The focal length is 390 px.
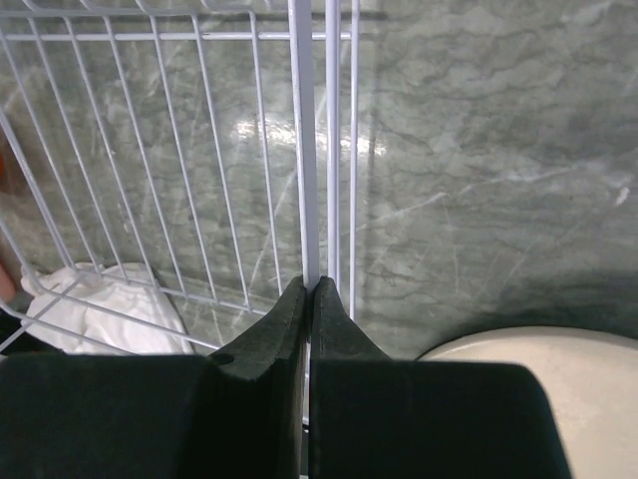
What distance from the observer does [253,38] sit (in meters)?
0.215

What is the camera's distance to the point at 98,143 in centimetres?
29.9

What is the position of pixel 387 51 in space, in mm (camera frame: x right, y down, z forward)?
(30, -92, 193)

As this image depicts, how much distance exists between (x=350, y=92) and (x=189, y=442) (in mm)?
203

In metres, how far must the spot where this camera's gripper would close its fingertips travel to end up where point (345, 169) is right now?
0.103

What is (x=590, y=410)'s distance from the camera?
21.5 cm

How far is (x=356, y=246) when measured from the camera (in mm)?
258

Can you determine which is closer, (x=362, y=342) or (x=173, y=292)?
(x=362, y=342)

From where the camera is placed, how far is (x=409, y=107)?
203mm

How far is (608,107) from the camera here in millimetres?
172

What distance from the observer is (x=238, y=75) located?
0.229 metres

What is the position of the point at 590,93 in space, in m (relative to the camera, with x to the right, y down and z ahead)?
(0.117, -0.064, 0.172)

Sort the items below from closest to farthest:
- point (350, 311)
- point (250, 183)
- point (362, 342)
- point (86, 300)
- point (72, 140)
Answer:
1. point (362, 342)
2. point (250, 183)
3. point (350, 311)
4. point (72, 140)
5. point (86, 300)

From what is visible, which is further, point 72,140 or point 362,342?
point 72,140

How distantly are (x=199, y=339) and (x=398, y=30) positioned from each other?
1.024 ft

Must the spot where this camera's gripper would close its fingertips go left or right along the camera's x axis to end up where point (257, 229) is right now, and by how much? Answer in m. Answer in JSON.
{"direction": "left", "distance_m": 0.044}

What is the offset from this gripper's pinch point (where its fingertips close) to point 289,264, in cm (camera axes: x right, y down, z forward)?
(-2.2, 0.2, 13.9)

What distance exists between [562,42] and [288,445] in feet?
0.621

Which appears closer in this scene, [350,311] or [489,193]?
[489,193]

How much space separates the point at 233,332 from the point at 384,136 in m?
0.229

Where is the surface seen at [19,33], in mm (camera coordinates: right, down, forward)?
(-217, -144, 274)

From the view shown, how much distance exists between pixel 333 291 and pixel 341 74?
0.131m

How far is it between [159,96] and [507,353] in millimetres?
264

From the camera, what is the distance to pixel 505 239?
0.716ft

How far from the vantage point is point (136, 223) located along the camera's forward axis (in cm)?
32.9

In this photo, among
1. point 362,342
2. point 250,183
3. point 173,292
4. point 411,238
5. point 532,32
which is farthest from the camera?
point 173,292

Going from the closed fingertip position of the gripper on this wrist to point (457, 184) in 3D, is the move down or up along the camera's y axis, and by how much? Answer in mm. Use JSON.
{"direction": "up", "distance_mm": 47}
